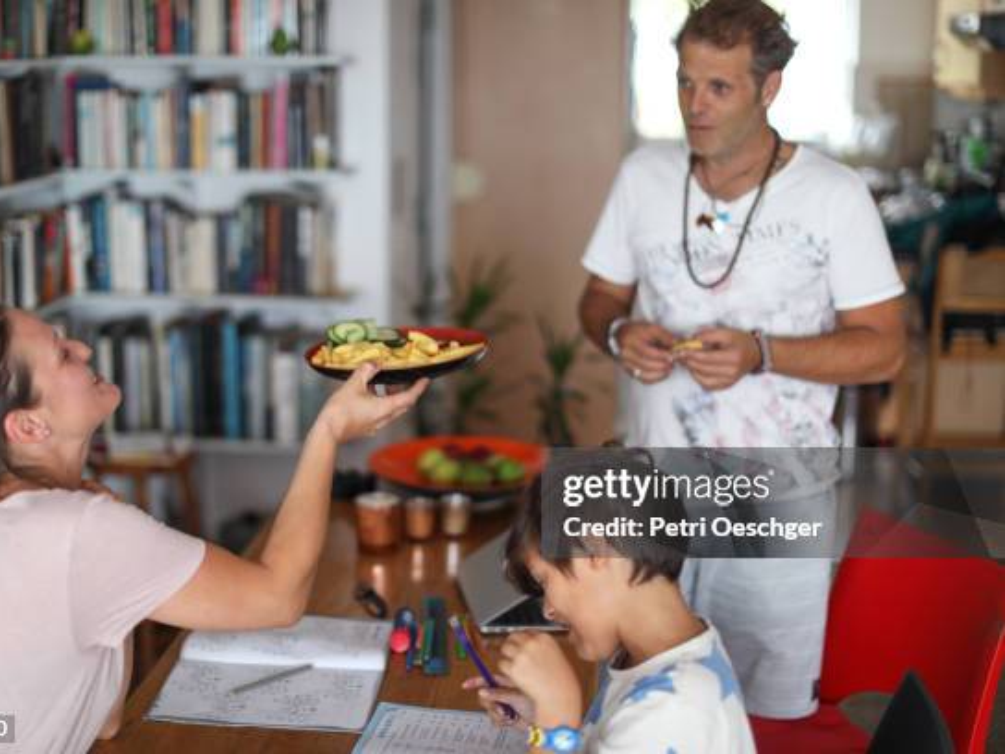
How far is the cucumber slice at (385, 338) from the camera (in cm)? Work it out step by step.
Opposite edges: (369, 334), (406, 340)
True size: about 5.0 cm
Size in the image = sqrt((406 - 369)^2 + (340 - 334)^2) = 37 px
Focal length: about 1380 px
Distance = focal length * true size / size in the image = 1380 * 5.0 / 37 = 186.5 cm
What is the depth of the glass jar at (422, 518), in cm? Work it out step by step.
Opposite edges: (420, 496), (420, 541)
True size: about 7.8 cm
Size in the image = 541 - 496 = 45 px
Distance = focal length * true size / size in the image = 1380 * 7.8 / 45 = 239.2 cm
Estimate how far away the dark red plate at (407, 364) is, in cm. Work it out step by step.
Opposite edges: (314, 370), (487, 343)
True size: about 21.9 cm
Size in the image = sqrt((487 - 314)^2 + (370 - 343)^2) = 175 px
Distance = focal length * true size / size in the image = 1380 * 21.9 / 175 = 172.7 cm
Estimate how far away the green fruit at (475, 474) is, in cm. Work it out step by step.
Opposite edges: (460, 475), (493, 475)
True size: about 6.0 cm
Size in the image = 493 - 460 = 33 px
Distance = focal length * true size / size in the image = 1380 * 6.0 / 33 = 250.9 cm
